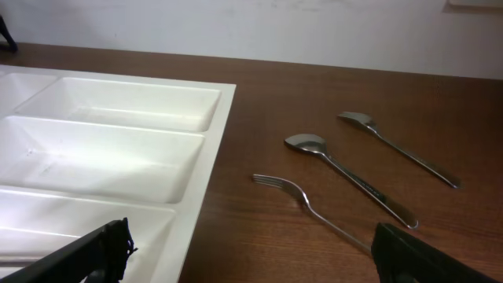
The left/right displacement of the fork at pixel (360,119) relative to the tool tip is 17.4 centimetres right.
In the photo, the spoon at pixel (306,142) is found to the right of the gripper.
The axial distance from the jaws to the spoon at pixel (306,142) is 25.0 centimetres.
